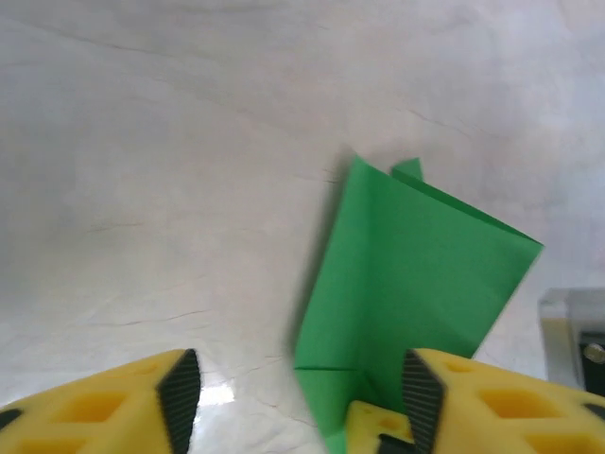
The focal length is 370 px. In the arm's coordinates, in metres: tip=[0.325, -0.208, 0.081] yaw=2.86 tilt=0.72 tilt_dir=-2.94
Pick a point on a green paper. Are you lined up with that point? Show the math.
Green paper: pixel (423, 270)
Going straight down, the gripper lands at: (198, 302)
Gap right in the picture ≈ 0.092 m
Gap up in the picture ≈ 0.006 m
Picture right, in the arm's axes = (cos(yaw), sin(yaw)) = (cos(2.86), sin(2.86)) = (-0.961, 0.278)
Picture up, in the arm's axes = (-sin(yaw), cos(yaw)) = (-0.278, -0.961)
Move = gap right · picture right + gap up · picture up = 0.092 · (-0.961, 0.278) + 0.006 · (-0.278, -0.961) = (-0.090, 0.020) m
Goal = tip + move = (0.325, -0.208) + (-0.090, 0.020) = (0.235, -0.188) m
Length of the move = √((-0.090)² + 0.020²) = 0.092 m
Lined up (within 0.02 m)? 0.092 ≥ 0.02, so no
